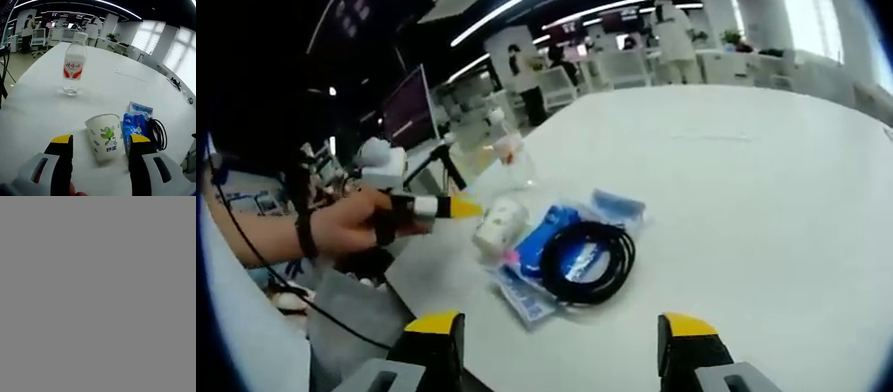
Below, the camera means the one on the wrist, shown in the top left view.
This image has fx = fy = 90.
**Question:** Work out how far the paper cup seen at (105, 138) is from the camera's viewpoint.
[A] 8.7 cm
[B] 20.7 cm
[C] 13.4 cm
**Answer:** [C] 13.4 cm

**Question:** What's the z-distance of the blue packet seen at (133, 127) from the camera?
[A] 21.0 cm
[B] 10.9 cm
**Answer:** [A] 21.0 cm

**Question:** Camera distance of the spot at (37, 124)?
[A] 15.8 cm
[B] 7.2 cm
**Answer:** [A] 15.8 cm

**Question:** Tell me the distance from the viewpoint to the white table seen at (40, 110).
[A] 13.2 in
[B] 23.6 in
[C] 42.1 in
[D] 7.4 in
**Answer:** [D] 7.4 in

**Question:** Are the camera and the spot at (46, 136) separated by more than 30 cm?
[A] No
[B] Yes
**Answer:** [A] No

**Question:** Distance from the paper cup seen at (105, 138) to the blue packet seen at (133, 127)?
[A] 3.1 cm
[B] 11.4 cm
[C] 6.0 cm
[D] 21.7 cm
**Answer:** [B] 11.4 cm

